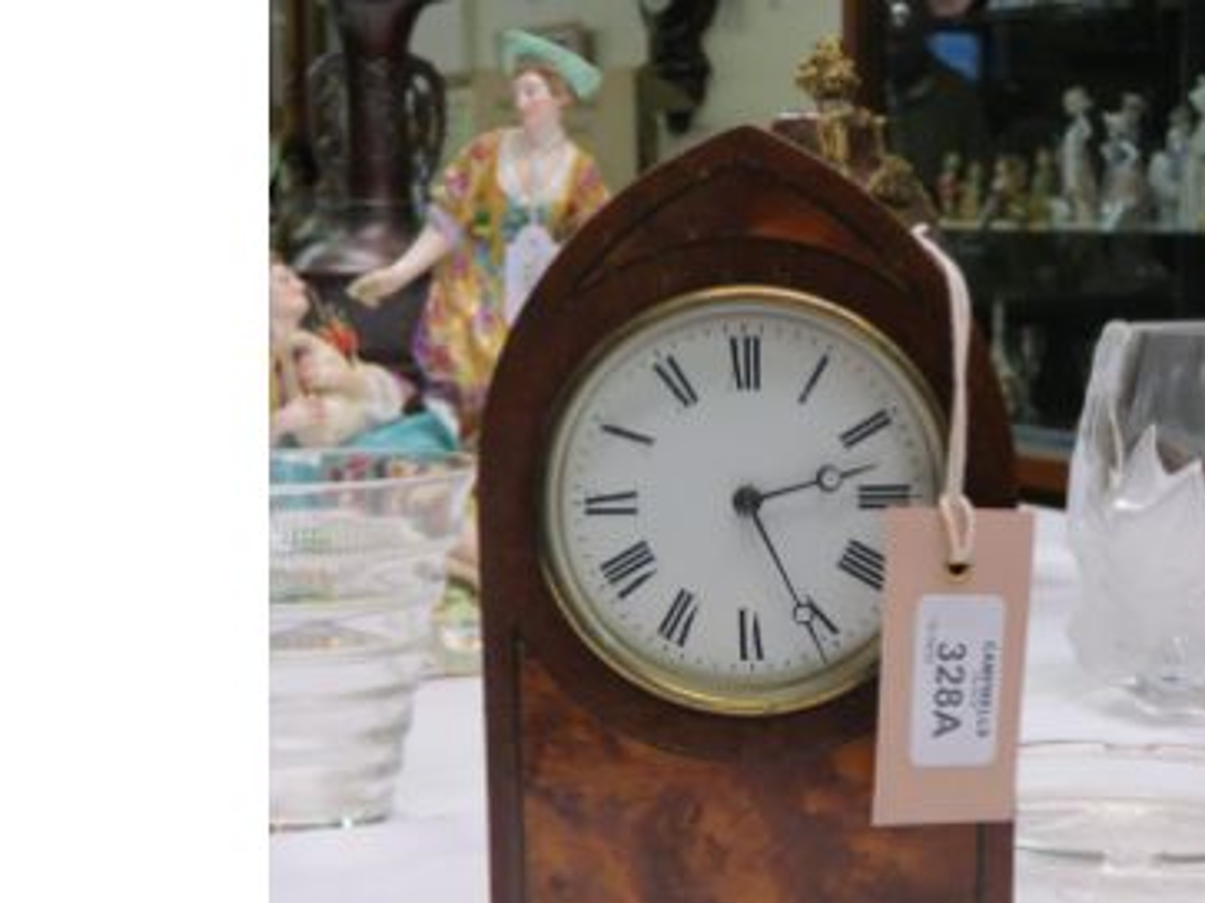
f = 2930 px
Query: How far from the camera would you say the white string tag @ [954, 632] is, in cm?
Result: 63.6 centimeters
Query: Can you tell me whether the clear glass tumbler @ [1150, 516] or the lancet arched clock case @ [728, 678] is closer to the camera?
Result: the lancet arched clock case
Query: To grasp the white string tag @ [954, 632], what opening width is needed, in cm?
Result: 2.9 centimeters
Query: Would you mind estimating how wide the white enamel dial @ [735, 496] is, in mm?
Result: 93 millimeters
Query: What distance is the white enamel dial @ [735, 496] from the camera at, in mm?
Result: 645 millimeters
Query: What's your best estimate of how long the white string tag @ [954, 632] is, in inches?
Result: 5.1 inches
